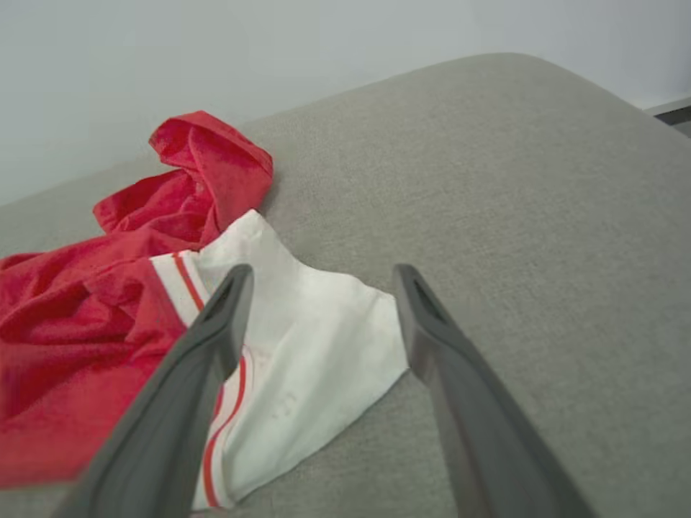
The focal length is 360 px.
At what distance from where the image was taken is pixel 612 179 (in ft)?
0.789

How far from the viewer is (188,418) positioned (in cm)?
6.4

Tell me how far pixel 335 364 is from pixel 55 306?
6.25 inches

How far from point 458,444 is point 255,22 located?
577 millimetres

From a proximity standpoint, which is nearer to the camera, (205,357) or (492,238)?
(205,357)

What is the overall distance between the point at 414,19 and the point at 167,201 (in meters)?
0.469

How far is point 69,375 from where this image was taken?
178 millimetres

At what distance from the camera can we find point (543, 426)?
0.158m

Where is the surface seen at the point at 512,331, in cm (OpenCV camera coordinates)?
(8.5, 3.7, 18.6)

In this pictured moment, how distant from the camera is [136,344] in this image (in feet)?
0.600

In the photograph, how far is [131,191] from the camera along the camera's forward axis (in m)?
0.282

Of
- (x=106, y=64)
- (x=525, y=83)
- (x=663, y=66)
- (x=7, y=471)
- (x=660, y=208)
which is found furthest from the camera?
(x=663, y=66)

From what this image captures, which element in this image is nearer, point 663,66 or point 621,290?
point 621,290

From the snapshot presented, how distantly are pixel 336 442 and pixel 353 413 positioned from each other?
0.051ft

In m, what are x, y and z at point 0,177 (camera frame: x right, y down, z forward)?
(-0.608, -0.144, 0.553)

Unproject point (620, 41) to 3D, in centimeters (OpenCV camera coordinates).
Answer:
(47.3, -37.5, 61.2)

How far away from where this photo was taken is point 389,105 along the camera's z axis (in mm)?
356

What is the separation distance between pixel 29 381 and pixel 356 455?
0.568 ft

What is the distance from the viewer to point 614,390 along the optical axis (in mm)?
162

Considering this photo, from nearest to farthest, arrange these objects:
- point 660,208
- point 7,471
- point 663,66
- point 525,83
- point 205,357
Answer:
point 205,357 → point 7,471 → point 660,208 → point 525,83 → point 663,66

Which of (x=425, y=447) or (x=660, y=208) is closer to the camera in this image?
(x=425, y=447)

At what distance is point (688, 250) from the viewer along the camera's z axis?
198 mm

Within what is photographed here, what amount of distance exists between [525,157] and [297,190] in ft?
0.566
